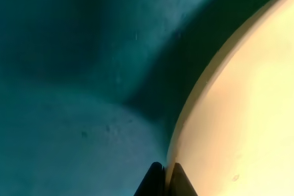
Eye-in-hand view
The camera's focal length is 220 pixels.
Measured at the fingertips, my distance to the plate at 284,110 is 6 cm.
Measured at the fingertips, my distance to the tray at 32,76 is 7 cm.
